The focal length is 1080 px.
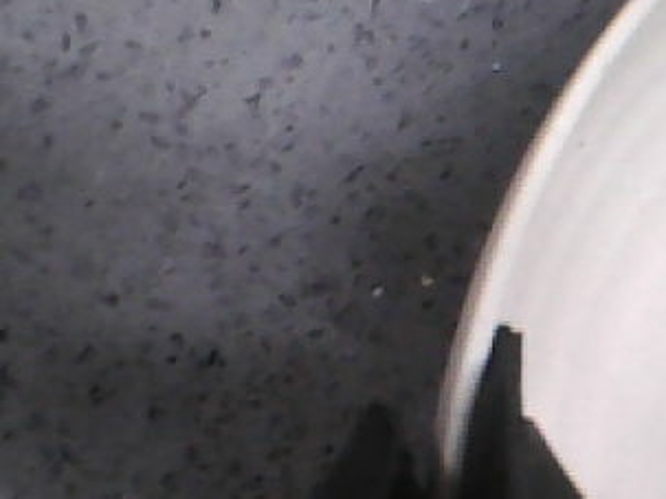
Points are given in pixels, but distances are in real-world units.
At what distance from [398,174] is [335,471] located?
0.285 ft

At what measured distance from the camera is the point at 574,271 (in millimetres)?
159

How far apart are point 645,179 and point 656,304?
20 mm

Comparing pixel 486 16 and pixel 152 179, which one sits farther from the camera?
pixel 486 16

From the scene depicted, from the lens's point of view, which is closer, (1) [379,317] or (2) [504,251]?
(2) [504,251]

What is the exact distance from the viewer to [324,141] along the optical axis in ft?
0.597

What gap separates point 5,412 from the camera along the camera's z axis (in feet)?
0.524

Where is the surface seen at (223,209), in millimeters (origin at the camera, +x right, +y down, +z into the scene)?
(-17, -6, 175)

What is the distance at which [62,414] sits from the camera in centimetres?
16.2

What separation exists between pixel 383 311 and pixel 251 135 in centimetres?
3.6

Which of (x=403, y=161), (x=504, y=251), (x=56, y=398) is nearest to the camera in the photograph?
(x=504, y=251)

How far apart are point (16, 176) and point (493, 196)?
0.078 meters

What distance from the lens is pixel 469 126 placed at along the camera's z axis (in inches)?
7.51

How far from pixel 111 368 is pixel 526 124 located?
0.084 meters

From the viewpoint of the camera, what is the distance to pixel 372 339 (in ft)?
0.584

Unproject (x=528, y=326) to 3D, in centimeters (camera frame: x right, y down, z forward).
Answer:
(2.8, 1.1, 15.1)

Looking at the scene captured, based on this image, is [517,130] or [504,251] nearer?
[504,251]

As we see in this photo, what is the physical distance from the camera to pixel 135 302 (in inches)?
6.61

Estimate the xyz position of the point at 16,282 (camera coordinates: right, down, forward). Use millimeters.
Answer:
(-45, 5, 163)

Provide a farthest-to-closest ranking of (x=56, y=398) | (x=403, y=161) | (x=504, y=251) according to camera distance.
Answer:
1. (x=403, y=161)
2. (x=56, y=398)
3. (x=504, y=251)

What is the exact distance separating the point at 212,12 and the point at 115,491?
7.7 centimetres

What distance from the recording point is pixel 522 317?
0.149 meters

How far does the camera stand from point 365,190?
0.183 metres
